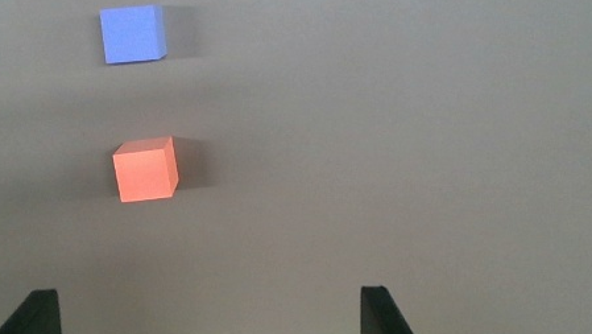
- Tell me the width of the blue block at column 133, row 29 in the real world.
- Roughly 67 millimetres.
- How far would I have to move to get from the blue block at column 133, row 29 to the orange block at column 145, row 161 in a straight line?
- Roughly 154 millimetres.
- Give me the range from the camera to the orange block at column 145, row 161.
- Roughly 602 millimetres.
